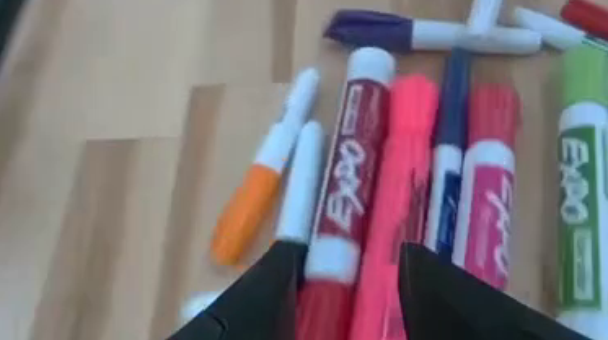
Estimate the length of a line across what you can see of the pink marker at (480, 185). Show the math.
True span ~ 1.6 cm
Endpoints: (461, 184), (511, 187)
Apparent span = sqrt((511 - 461)**2 + (187 - 184)**2) = 50 px
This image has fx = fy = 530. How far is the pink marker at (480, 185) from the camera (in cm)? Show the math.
Depth = focal length * true span / apparent span = 530 * 1.6 / 50 = 17.0 cm
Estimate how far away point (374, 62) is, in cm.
20.2
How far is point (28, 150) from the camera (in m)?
0.224
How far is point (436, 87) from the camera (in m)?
0.199
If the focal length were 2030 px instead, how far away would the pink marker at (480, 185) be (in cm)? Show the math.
Depth = focal length * true span / apparent span = 2030 * 1.6 / 50 = 65.0 cm
